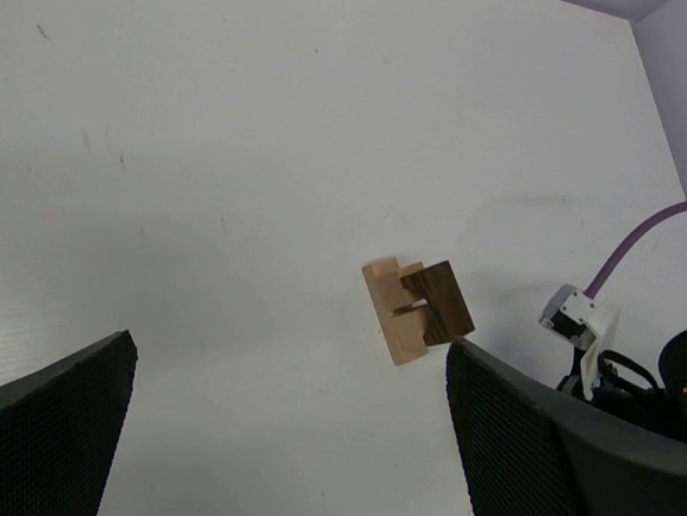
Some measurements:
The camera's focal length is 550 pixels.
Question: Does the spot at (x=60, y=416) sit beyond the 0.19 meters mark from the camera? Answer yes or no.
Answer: No

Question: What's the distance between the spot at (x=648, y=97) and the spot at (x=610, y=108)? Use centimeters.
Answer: 12

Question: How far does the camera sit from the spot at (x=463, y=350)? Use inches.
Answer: 5

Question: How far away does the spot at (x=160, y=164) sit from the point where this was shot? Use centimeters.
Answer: 41

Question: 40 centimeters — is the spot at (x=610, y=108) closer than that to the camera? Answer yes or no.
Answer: No

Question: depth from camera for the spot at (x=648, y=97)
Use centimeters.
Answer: 86

